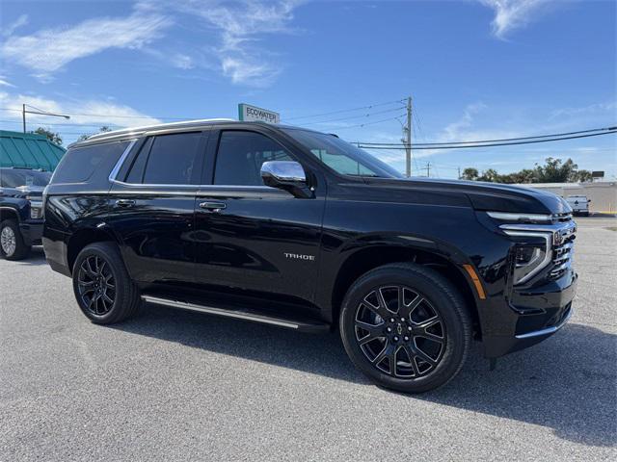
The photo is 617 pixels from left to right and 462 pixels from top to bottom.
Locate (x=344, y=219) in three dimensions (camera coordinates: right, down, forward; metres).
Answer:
(0.26, -0.08, 3.20)

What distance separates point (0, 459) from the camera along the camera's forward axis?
7.73 feet

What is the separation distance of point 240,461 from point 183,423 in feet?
1.77

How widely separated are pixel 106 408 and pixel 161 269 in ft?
4.85

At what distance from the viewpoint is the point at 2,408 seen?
9.52 feet

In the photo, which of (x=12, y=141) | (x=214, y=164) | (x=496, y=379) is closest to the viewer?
(x=496, y=379)

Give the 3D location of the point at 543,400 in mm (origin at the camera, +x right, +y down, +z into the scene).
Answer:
(1554, 1126, 2973)

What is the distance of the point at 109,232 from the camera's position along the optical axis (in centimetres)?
442

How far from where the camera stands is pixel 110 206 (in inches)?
174

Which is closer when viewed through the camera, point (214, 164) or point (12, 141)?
point (214, 164)

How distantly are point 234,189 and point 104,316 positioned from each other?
2033 millimetres

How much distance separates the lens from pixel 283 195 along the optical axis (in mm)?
3455

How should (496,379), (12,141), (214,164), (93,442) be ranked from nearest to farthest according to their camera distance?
(93,442) < (496,379) < (214,164) < (12,141)

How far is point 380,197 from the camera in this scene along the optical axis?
3133 millimetres

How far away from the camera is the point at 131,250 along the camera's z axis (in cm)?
429

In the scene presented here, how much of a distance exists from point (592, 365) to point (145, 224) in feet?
13.0

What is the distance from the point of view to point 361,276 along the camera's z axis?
3234mm

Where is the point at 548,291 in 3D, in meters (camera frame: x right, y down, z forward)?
(1.50, 0.38, 2.81)

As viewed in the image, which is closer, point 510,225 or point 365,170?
point 510,225

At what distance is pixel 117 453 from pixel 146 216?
7.37ft

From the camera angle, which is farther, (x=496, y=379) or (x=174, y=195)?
(x=174, y=195)

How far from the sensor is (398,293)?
120 inches

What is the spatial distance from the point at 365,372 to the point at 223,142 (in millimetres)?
2246
